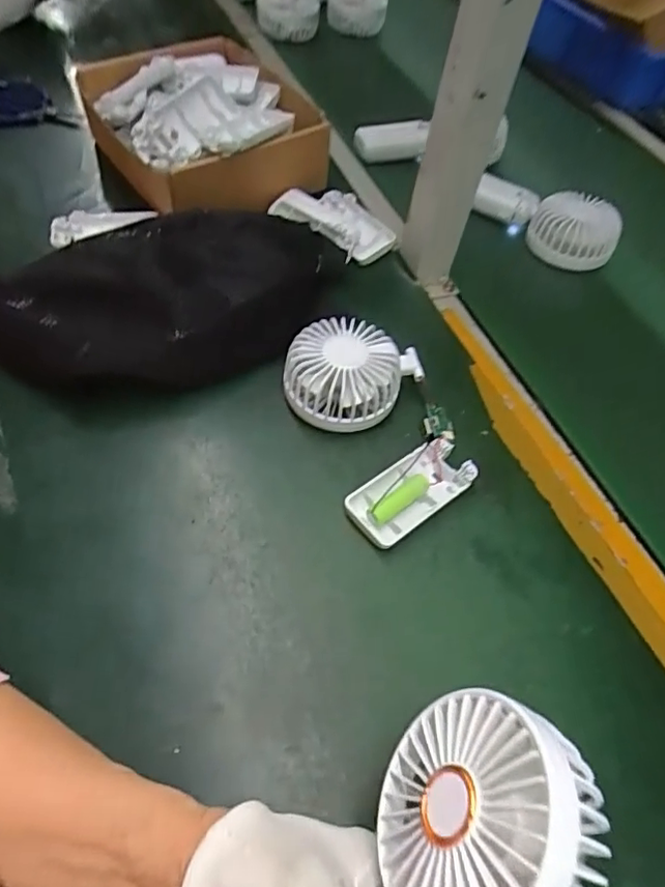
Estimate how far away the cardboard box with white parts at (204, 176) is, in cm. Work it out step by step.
Edges: (88, 125), (329, 125)
Physical span ~ 24.7 cm
Apparent span = 329 - 88 = 241 px
Focal length ~ 600 px
Distance = focal length * physical span / apparent span = 600 * 24.7 / 241 = 61.5 cm
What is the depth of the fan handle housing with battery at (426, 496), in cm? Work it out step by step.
Edges: (367, 539), (470, 460)
Physical span ~ 9.1 cm
Apparent span = sqrt((470 - 367)**2 + (539 - 460)**2) = 130 px
Distance = focal length * physical span / apparent span = 600 * 9.1 / 130 = 42.0 cm
